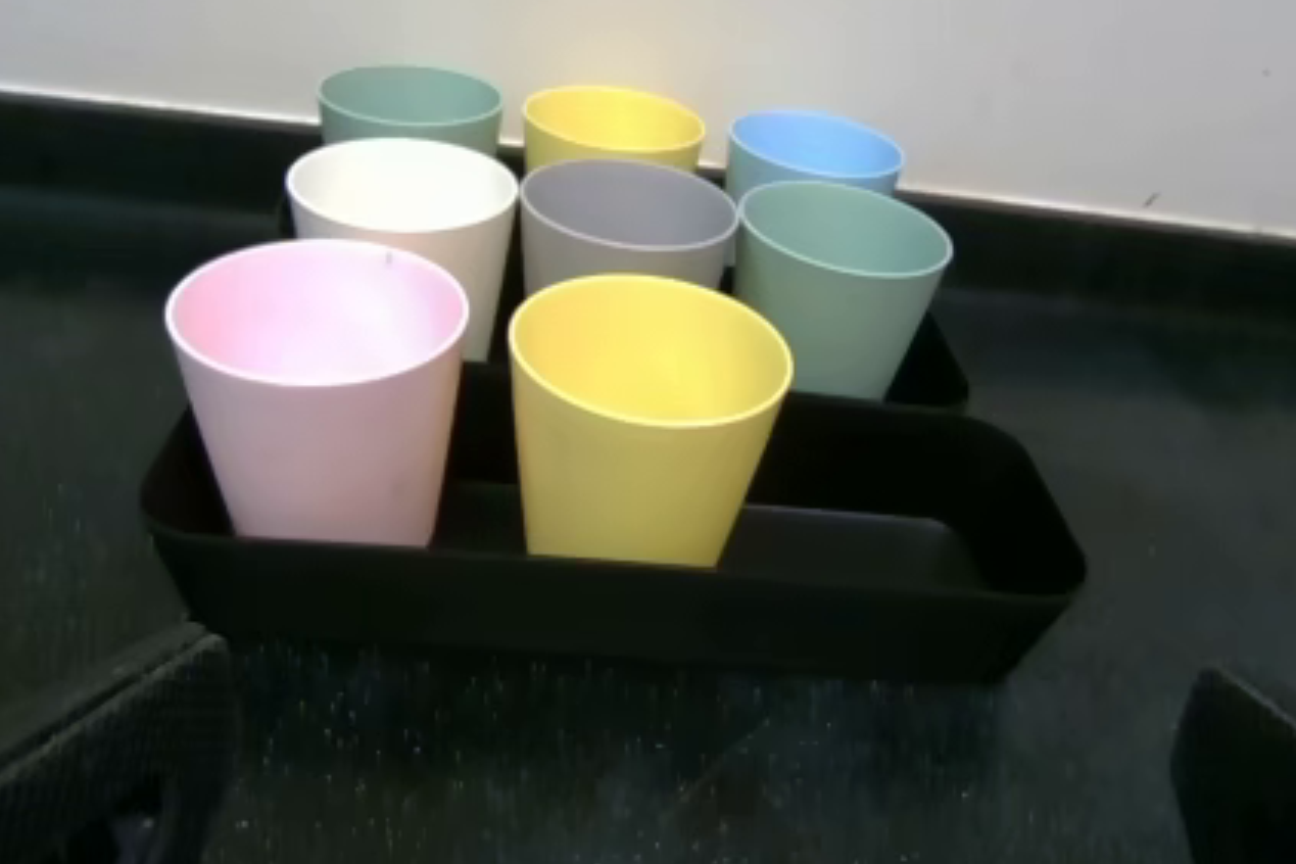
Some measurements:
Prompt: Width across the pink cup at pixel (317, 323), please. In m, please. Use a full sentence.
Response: The pink cup at pixel (317, 323) is approximately 0.066 m in width.

